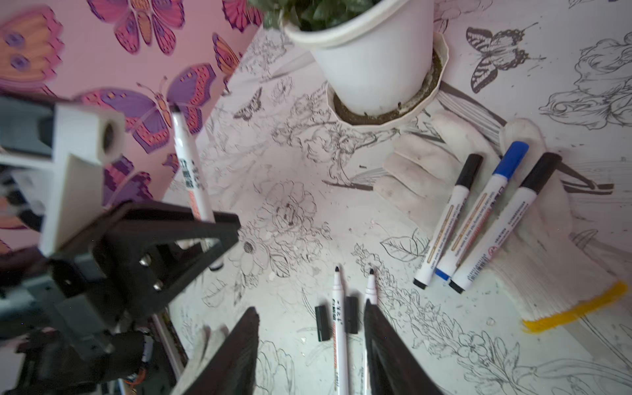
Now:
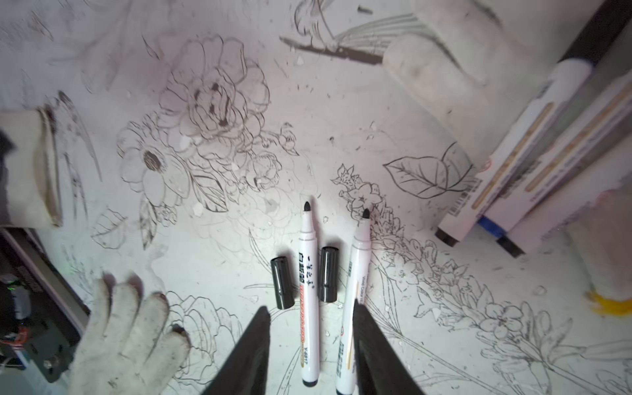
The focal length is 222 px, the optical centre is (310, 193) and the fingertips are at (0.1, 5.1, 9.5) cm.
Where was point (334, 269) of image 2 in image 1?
[355, 312]
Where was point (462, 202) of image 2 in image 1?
[423, 260]
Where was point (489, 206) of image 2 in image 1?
[438, 261]
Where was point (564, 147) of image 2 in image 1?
[464, 226]
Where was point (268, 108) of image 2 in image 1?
[315, 215]
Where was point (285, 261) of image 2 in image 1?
[324, 308]
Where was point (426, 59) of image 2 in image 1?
[393, 187]
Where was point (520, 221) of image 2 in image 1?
[456, 270]
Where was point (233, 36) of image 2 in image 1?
[299, 180]
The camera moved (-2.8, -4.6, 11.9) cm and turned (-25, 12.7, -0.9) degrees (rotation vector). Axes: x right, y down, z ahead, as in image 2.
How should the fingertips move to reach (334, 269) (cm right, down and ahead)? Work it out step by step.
Match in image 1: (355, 312)
Lens distortion: small, but non-square pixels can throw off triangulation
Depth by eye ≈ 15.6 cm
Right of the camera ≈ 1.7 cm
Down from the camera ≈ 4.9 cm
Offset = (right, down, depth) − fingertips = (1.7, 4.9, 15.6) − (0.1, 5.1, 9.5) = (1.6, -0.2, 6.1) cm
If I closed now, would that point be between the fingertips? no
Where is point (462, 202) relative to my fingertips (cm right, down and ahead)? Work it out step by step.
Match in image 1: (423, 260)
Lens distortion: small
With the camera's turn undone = (423, 260) rotated by (25, -12.7, 0.9) degrees = (363, 161)
Disparity in x = 363 − 462 = -99 px
Pixels from centre = 363 − 310 = 53 px
Depth = (focal length × move right − pixels from centre × move ahead) / disparity = (222 × (-2.8) − 53 × 11.9) / (-99) = (-621.6 − 630.7) / (-99) = -1252.3 / (-99) = 12.6 cm
Right of the camera = (x − centre x) × depth / focal length = (462 − 310) × 12.6 / 222 = 8.6 cm
Down from the camera = (y − centre y) × depth / focal length = (202 − 193) × 12.6 / 222 = 0.5 cm
Offset = (right, down, depth) − fingertips = (8.6, 0.5, 12.6) − (0.1, 5.1, 9.5) = (8.5, -4.6, 3.1) cm
If I closed now, would that point be between the fingertips? no
